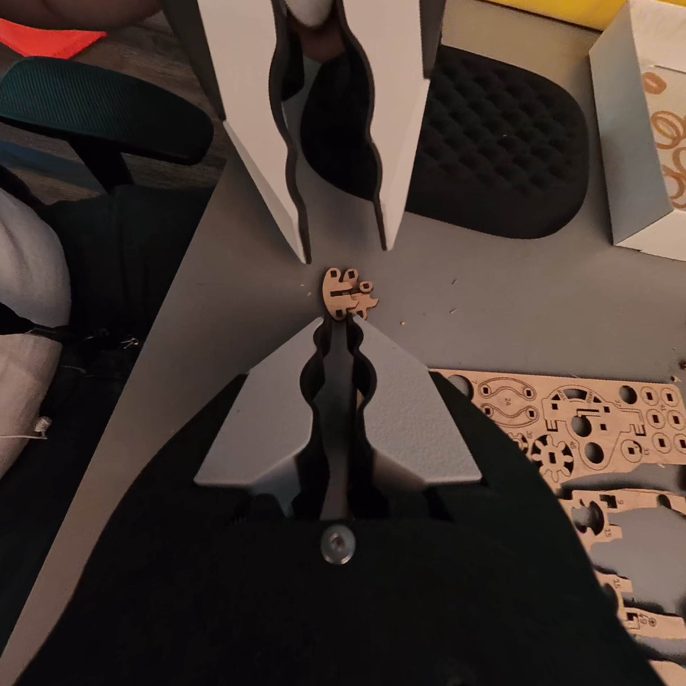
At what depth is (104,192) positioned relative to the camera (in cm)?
94.0

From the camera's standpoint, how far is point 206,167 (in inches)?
39.45

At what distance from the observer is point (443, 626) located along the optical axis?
0.137ft

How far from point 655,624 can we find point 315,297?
216mm

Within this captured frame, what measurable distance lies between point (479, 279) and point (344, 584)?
0.551 feet

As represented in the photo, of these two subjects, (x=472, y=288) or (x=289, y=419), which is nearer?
(x=289, y=419)

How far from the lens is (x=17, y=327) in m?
0.189

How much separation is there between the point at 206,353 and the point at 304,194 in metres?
0.110

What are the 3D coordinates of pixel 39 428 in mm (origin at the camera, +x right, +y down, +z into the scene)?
(-254, 70, 243)

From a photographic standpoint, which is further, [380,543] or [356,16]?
[356,16]

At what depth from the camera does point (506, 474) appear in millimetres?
66

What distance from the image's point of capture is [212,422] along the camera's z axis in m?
0.078

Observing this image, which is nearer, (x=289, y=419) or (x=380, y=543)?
(x=380, y=543)

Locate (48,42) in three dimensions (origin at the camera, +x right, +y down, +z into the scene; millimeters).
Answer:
(-1027, -1051, 1001)

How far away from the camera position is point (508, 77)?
0.191 meters

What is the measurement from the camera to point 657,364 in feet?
0.550

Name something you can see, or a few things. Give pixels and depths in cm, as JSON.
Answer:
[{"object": "grey counter", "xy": [520, 296], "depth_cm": 17.1}]

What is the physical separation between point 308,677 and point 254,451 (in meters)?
0.041
